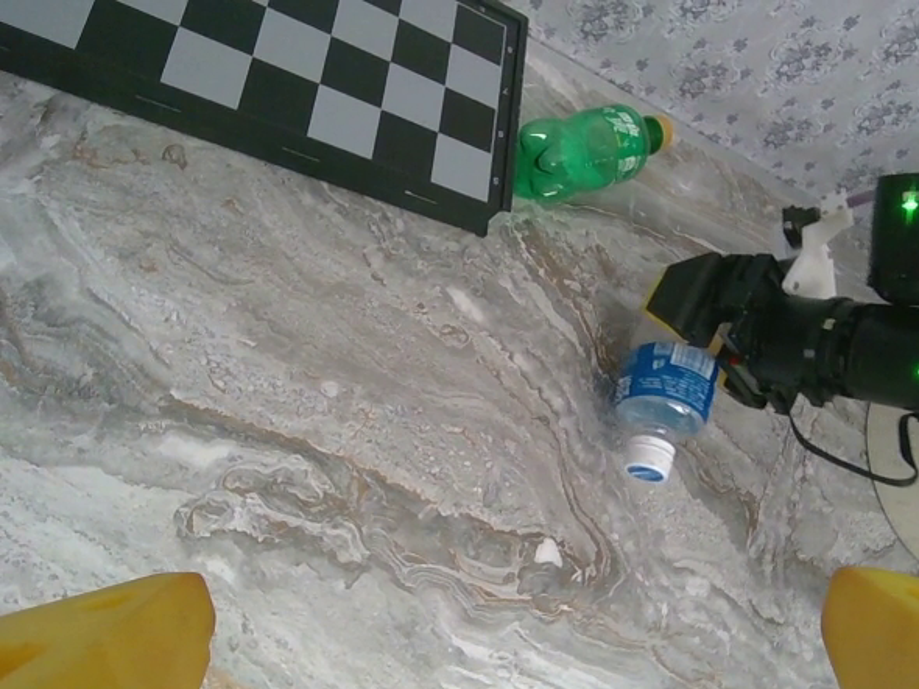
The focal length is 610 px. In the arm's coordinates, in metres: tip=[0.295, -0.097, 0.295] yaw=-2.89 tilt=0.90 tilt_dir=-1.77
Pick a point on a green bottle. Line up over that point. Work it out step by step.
Green bottle: pixel (597, 148)
Where the gripper would land: (265, 593)
Offset right in the picture ≈ 0.187 m
Offset up in the picture ≈ 0.313 m
Picture right, in the arm's axes = (cos(yaw), sin(yaw)) = (cos(-2.89), sin(-2.89)) = (-0.969, -0.249)
Picture up, in the arm's axes = (-sin(yaw), cos(yaw)) = (0.249, -0.969)
Move = offset right × picture right + offset up × picture up = 0.187 × (-0.969, -0.249) + 0.313 × (0.249, -0.969) = (-0.103, -0.350) m
Goal = tip + move = (0.295, -0.097) + (-0.103, -0.350) = (0.192, -0.447) m
Length of the move = √((-0.103)² + (-0.350)²) = 0.365 m
Already lined up (within 0.02 m)? 0.365 ≥ 0.02, so no
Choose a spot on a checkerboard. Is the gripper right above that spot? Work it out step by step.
Checkerboard: pixel (385, 100)
Where the gripper would land: (265, 593)
Offset right in the picture ≈ 0.029 m
Offset up in the picture ≈ 0.302 m
Picture right, in the arm's axes = (cos(yaw), sin(yaw)) = (cos(-2.89), sin(-2.89)) = (-0.969, -0.249)
Picture up, in the arm's axes = (-sin(yaw), cos(yaw)) = (0.249, -0.969)
Move = offset right × picture right + offset up × picture up = 0.029 × (-0.969, -0.249) + 0.302 × (0.249, -0.969) = (0.047, -0.300) m
Goal = tip + move = (0.295, -0.097) + (0.047, -0.300) = (0.342, -0.397) m
Length of the move = √(0.047² + (-0.300)²) = 0.304 m
Lined up (within 0.02 m)? 0.304 ≥ 0.02, so no
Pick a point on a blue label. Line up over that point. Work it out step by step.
Blue label: pixel (676, 373)
Where the gripper would land: (265, 593)
Offset right in the picture ≈ 0.227 m
Offset up in the picture ≈ 0.137 m
Picture right, in the arm's axes = (cos(yaw), sin(yaw)) = (cos(-2.89), sin(-2.89)) = (-0.969, -0.249)
Picture up, in the arm's axes = (-sin(yaw), cos(yaw)) = (0.249, -0.969)
Move = offset right × picture right + offset up × picture up = 0.227 × (-0.969, -0.249) + 0.137 × (0.249, -0.969) = (-0.186, -0.189) m
Goal = tip + move = (0.295, -0.097) + (-0.186, -0.189) = (0.109, -0.286) m
Length of the move = √((-0.186)² + (-0.189)²) = 0.265 m
Already lined up (within 0.02 m)? 0.265 ≥ 0.02, so no
